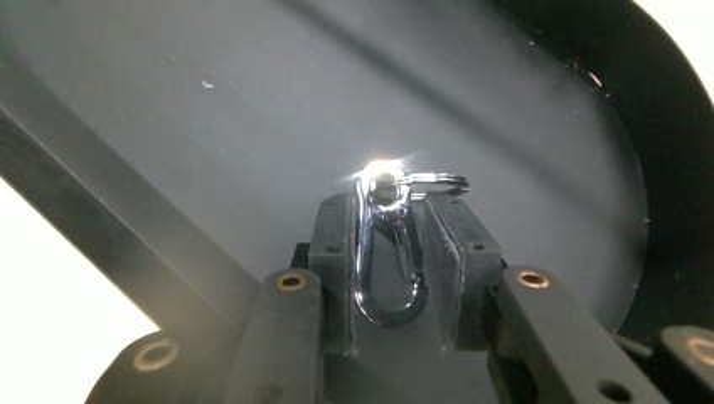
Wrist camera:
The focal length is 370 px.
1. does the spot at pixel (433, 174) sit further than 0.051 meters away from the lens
yes
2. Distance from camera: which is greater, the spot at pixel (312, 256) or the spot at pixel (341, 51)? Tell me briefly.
The spot at pixel (341, 51), by depth.
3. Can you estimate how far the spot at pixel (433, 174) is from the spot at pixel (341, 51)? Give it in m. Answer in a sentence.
I'd say 0.056 meters.
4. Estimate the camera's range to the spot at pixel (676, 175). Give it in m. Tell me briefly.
0.114 meters from the camera.
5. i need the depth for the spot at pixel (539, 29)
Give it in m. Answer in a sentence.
It's 0.131 meters away.
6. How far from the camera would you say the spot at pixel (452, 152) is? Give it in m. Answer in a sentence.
The spot at pixel (452, 152) sits about 0.129 meters away.
